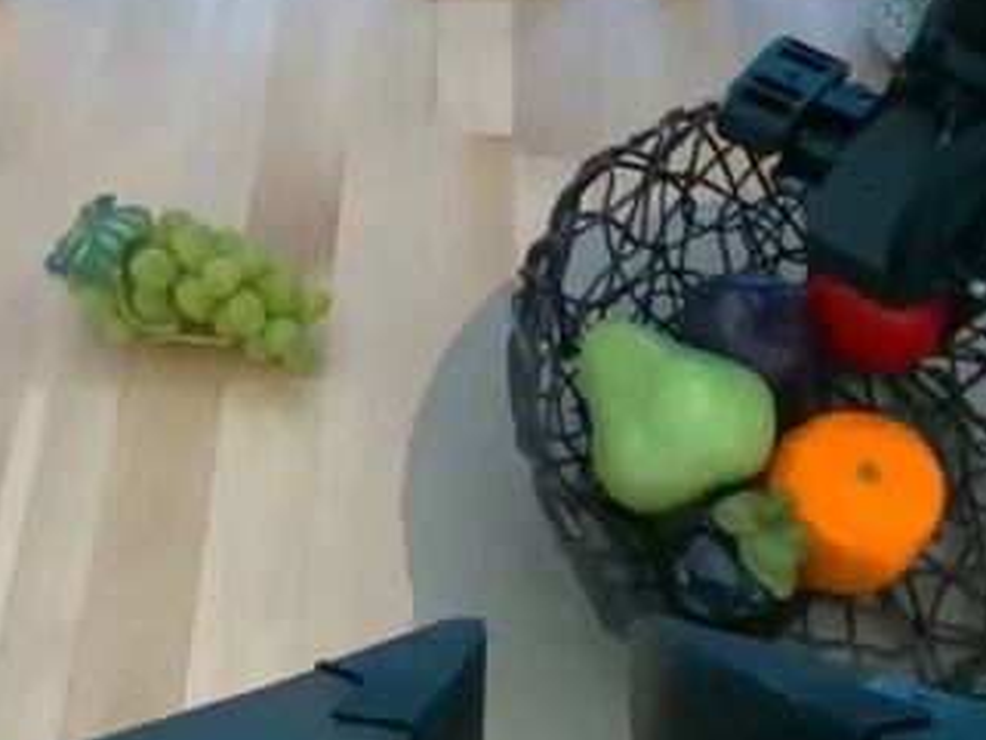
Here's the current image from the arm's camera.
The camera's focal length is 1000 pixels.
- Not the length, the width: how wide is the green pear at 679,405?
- Approximately 7.4 centimetres.
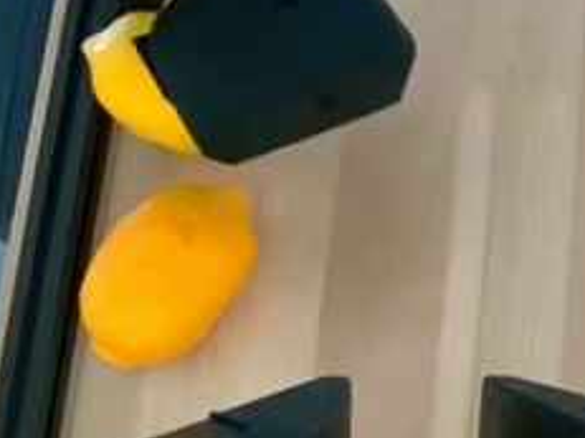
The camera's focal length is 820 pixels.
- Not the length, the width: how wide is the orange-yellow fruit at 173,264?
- Approximately 4.9 centimetres.
